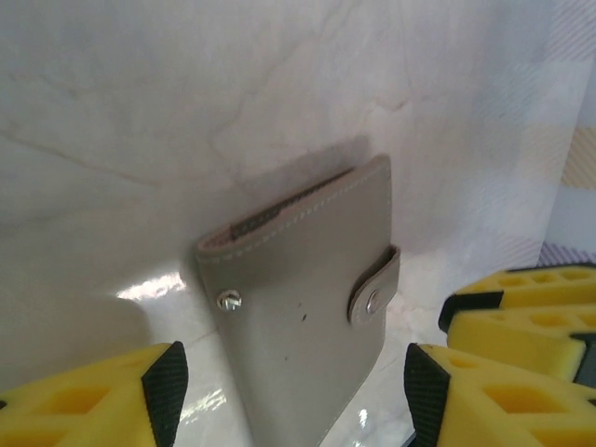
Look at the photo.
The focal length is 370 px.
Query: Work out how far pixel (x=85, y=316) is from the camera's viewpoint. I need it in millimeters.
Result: It's roughly 83 mm from the lens.
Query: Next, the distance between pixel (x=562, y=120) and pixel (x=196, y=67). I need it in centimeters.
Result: Roughly 45.1 cm.
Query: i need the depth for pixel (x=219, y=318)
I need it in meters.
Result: Maybe 0.103 m.
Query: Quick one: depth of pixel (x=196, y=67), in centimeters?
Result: Close to 8.7 cm.
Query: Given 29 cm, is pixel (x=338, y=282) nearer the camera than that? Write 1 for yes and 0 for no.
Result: 1
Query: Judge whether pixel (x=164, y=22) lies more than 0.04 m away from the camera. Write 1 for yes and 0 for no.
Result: 1
